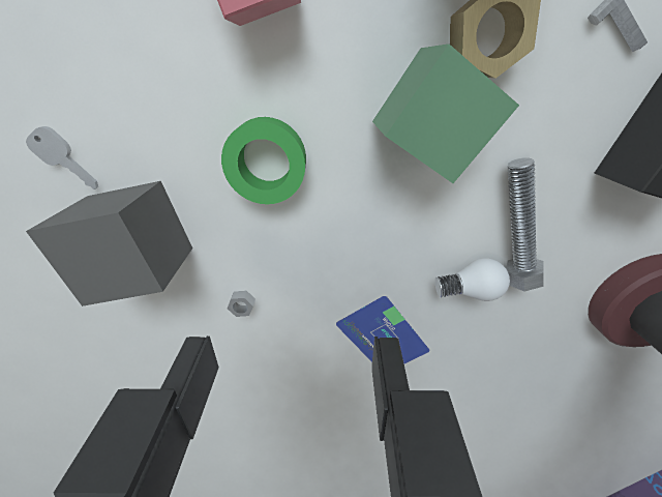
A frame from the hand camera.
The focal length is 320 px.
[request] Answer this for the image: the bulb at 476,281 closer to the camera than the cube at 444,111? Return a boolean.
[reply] False
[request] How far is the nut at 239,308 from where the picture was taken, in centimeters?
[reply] 27.7 centimeters
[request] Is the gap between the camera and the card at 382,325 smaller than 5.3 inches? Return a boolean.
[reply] False
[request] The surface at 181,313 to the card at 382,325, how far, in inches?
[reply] 7.0 inches
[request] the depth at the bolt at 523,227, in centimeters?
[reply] 22.9 centimeters
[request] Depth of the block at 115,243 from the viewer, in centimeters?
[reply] 18.6 centimeters
